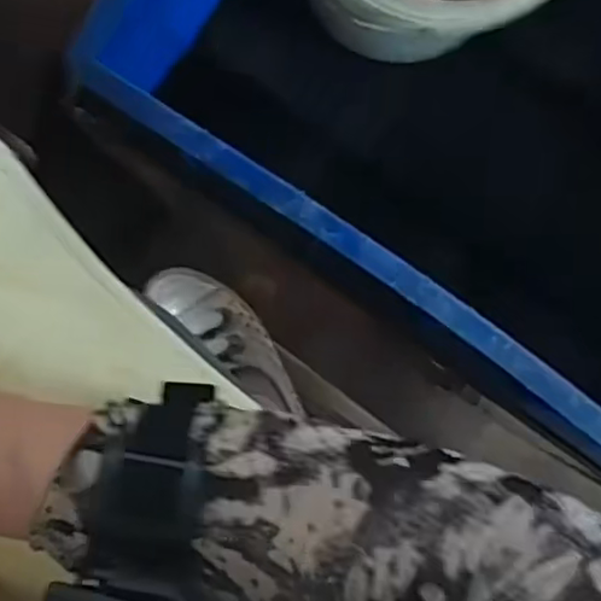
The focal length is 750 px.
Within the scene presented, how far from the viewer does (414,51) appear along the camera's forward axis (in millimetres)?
509

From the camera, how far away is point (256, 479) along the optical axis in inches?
10.25

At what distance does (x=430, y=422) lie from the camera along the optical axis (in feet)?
3.786

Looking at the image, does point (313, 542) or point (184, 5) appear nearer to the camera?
point (313, 542)

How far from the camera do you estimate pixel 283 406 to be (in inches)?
26.55

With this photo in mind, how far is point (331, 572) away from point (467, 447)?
0.916 metres

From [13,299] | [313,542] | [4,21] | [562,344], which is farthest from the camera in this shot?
[4,21]

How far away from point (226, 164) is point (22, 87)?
1.906 feet

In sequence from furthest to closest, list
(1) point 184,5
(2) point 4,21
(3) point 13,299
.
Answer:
(2) point 4,21 > (1) point 184,5 > (3) point 13,299

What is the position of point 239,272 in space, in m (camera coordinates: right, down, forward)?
(-0.098, -0.046, 1.169)

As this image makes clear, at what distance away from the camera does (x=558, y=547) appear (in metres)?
0.234

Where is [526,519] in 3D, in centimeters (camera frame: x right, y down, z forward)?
(6.8, 6.6, 24.5)

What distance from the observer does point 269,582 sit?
0.257m

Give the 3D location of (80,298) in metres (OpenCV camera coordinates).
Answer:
(-0.103, -0.001, 0.341)

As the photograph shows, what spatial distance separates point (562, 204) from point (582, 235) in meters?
0.029

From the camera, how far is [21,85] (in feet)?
2.799

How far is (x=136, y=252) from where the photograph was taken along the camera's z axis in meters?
1.129

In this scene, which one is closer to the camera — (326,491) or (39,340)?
(326,491)

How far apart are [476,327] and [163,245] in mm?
805

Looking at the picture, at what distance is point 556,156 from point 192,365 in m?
0.339

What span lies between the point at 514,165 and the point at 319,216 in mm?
233

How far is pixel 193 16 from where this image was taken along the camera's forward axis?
1.571 feet

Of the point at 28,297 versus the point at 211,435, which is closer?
the point at 211,435
